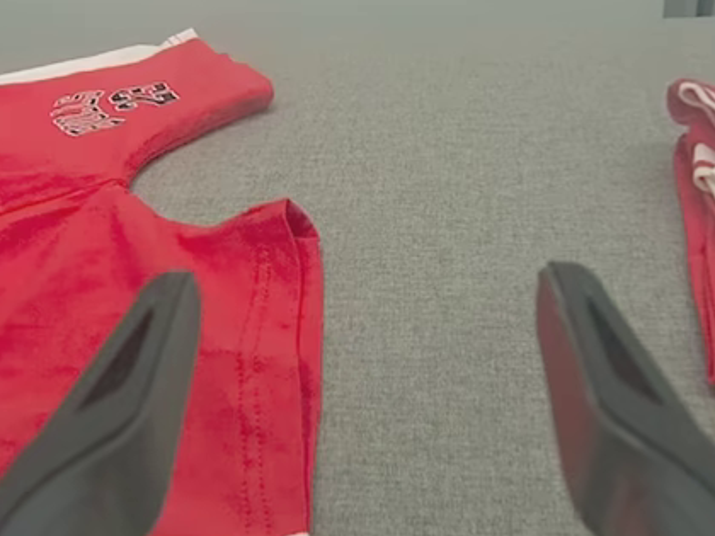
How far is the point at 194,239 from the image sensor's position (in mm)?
320

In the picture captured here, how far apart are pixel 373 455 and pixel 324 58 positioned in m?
0.288

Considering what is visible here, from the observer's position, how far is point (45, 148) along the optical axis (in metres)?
0.387

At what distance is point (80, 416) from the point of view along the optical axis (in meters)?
0.085

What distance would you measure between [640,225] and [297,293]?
0.428 ft

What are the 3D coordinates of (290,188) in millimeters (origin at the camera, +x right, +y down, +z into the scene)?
(-29, -35, 358)

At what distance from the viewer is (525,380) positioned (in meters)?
0.261

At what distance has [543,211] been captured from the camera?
325mm

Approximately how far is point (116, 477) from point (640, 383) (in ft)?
0.179

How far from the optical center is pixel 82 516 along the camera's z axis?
0.077m

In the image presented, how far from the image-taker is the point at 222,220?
13.56 inches

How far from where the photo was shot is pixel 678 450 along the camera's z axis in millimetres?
80

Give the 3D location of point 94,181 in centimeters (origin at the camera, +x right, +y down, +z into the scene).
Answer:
(-11.4, -3.8, 36.0)

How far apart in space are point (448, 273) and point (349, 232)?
4.7 centimetres

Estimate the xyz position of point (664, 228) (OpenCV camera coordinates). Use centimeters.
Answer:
(11.3, -1.5, 30.8)

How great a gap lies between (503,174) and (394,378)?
0.393ft

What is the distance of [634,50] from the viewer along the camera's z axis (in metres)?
0.433

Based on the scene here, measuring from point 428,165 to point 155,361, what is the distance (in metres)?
0.278
